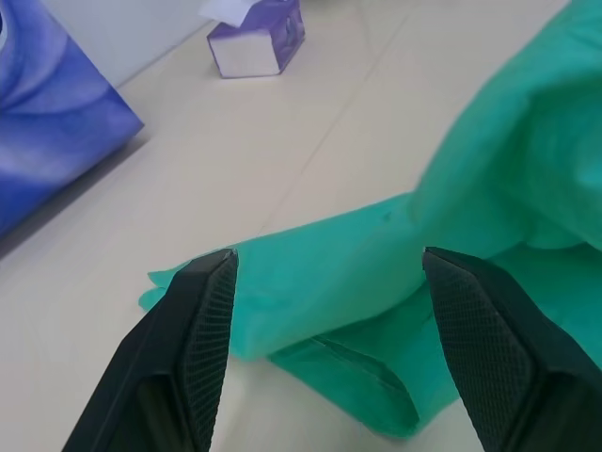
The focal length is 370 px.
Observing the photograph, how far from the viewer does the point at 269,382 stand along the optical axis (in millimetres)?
198

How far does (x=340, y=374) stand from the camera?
0.188 meters

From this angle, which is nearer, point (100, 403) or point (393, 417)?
point (100, 403)

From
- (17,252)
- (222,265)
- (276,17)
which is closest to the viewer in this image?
(222,265)

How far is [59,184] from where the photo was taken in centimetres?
36.7

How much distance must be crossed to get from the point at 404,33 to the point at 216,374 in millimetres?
533

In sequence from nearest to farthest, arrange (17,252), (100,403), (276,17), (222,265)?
(100,403) → (222,265) → (17,252) → (276,17)

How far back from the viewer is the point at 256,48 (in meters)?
0.480

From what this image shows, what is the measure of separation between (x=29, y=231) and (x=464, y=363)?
419 mm

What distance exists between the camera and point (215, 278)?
0.082m

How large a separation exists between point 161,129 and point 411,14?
1.295ft

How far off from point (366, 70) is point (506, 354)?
0.438 meters

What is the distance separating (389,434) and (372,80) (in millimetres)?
372

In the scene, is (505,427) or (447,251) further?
(447,251)

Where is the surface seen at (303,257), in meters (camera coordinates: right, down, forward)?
(0.001, 0.020, 0.249)

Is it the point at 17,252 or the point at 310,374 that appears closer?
the point at 310,374

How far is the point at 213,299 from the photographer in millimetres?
79

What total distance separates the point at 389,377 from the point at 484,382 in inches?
4.55

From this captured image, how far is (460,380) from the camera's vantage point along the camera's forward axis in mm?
82

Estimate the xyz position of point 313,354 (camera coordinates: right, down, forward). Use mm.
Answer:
(6, 69, 199)

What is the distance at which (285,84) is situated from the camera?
0.467m

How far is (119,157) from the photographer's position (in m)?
0.429

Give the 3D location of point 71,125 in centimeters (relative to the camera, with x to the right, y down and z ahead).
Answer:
(-23.5, -10.4, 37.3)
